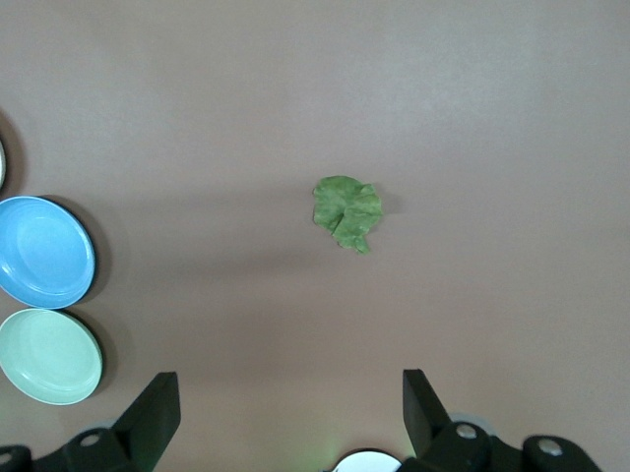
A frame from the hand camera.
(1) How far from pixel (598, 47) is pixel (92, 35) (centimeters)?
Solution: Just about 70.2 centimeters.
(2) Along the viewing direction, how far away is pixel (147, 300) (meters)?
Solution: 0.658 meters, roughly.
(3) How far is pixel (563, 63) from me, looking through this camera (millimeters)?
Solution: Roughly 502 millimeters from the viewpoint.
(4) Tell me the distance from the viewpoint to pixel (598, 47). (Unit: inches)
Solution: About 19.4 inches from the camera.
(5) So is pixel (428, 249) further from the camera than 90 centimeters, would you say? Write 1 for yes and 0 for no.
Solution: 0
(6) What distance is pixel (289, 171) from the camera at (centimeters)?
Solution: Maybe 57.6 centimeters.
